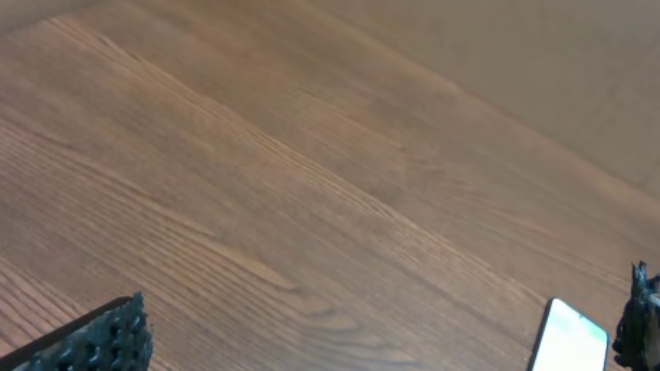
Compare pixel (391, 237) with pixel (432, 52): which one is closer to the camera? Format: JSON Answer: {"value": "pixel (391, 237)"}
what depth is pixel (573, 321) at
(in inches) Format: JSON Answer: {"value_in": 20.4}
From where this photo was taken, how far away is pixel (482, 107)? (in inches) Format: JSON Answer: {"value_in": 31.6}
